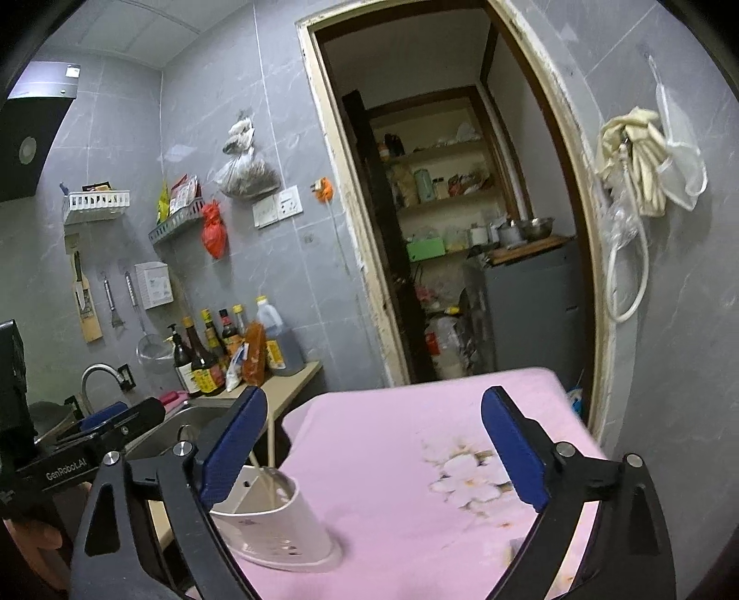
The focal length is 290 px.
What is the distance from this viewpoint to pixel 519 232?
1206mm

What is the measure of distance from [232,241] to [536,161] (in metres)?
1.504

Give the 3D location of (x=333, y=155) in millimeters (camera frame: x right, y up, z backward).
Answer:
(-109, 452, -730)

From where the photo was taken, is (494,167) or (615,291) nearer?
(615,291)

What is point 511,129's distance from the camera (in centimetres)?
134.7

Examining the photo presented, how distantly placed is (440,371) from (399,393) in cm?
127.5

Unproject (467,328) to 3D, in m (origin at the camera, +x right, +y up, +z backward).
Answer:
(0.635, -0.114, -1.809)

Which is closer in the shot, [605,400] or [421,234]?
[605,400]

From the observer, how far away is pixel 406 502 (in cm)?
30.4

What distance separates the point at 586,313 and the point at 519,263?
34.9 cm

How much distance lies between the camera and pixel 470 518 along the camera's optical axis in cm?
24.9

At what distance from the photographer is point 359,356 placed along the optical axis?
0.870 metres

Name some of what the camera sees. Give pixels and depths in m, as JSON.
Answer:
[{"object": "utensil holder", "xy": [276, 526], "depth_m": 0.195}]

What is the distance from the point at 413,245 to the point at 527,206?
0.831 metres

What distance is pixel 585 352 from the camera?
816 millimetres

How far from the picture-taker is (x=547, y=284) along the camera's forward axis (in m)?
1.018

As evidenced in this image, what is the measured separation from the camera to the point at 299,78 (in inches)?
26.27
